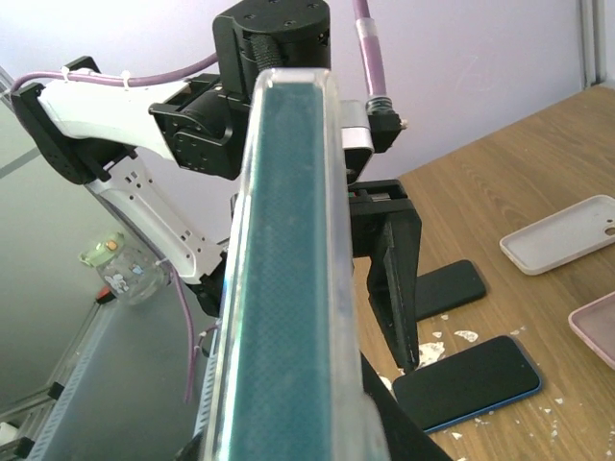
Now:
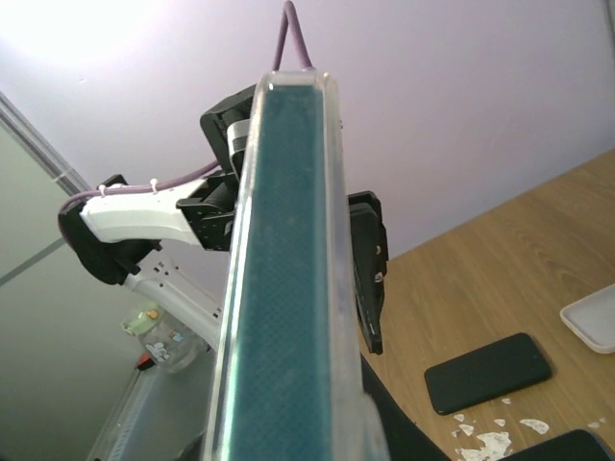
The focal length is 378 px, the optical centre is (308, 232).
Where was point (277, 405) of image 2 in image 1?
on the gripper
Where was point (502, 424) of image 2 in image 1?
[438, 335]
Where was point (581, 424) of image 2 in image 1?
[505, 332]
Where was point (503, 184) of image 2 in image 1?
[462, 129]
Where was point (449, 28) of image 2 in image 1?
out of view
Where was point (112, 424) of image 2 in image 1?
[71, 353]
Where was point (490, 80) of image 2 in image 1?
[458, 20]
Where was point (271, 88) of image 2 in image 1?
moved
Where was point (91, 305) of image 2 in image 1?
[46, 238]
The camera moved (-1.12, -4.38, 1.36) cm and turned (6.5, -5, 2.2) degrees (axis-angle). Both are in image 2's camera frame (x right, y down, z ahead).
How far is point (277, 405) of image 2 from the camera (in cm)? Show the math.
In image 1: it moves with the camera, so can't triangulate
Depth ≈ 5.0 cm
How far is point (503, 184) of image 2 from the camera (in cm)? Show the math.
In image 1: (462, 129)
Lens distortion: small
With the camera's turn undone = (462, 129) rotated by (-6.5, 5, -2.2) degrees = (494, 164)
Parallax in y = 164 − 184 = -20 px
Pixels from centre = 164 − 232 = -68 px
Depth = (focal length × move down − pixels from centre × move ahead) / parallax = (378 × (-4.38) − (-68) × 1.36) / (-20) = (-1655.64 − (-92.48)) / (-20) = -1563.16 / (-20) = 78.2 cm
